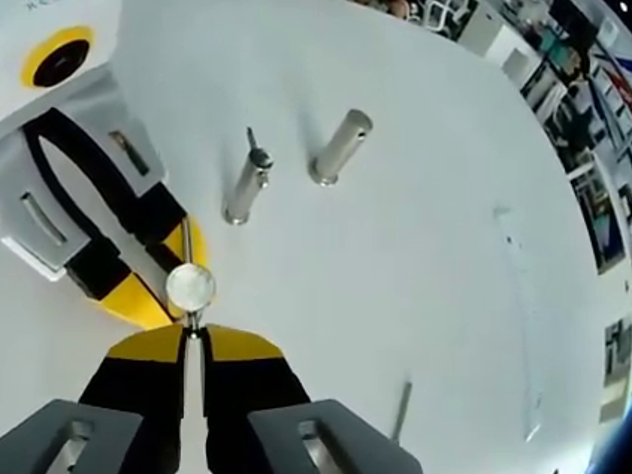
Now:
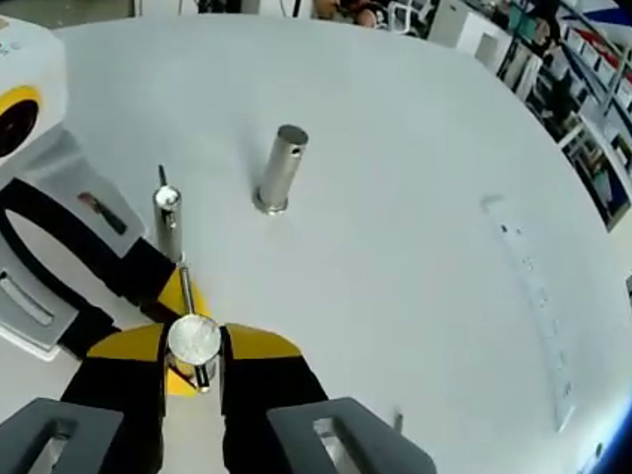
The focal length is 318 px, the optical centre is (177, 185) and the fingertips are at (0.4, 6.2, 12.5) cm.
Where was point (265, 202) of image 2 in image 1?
[319, 173]
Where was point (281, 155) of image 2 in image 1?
[344, 134]
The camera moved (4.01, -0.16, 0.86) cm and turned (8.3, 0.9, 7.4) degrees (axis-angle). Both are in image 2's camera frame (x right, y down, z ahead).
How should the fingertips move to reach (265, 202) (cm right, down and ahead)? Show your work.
Match in image 1: (319, 173)
Lens distortion: too large to triangulate
Depth ~ 21.5 cm
Right of the camera ~ 6.1 cm
Down from the camera ~ 1.2 cm
Offset = (right, down, depth) - fingertips = (6.1, 1.2, 21.5) - (0.4, 6.2, 12.5) = (5.7, -5.0, 9.0) cm
Would closing now pinch that exact spot? no
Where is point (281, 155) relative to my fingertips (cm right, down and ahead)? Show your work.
Match in image 1: (344, 134)
Lens distortion: too large to triangulate
Depth ~ 18.1 cm
Right of the camera ~ 6.1 cm
Down from the camera ~ -1.8 cm
Offset = (right, down, depth) - fingertips = (6.1, -1.8, 18.1) - (0.4, 6.2, 12.5) = (5.7, -8.0, 5.6) cm
Would closing now pinch that exact spot? no
